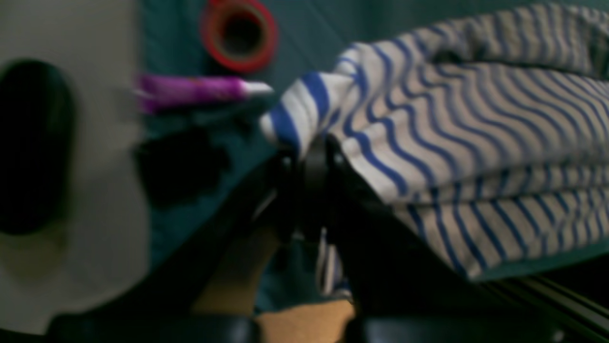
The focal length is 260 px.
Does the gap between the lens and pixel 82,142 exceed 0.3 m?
no

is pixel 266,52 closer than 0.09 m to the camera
no

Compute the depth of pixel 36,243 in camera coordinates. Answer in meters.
0.180

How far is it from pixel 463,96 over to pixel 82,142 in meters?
0.273

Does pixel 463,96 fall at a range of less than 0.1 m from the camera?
no

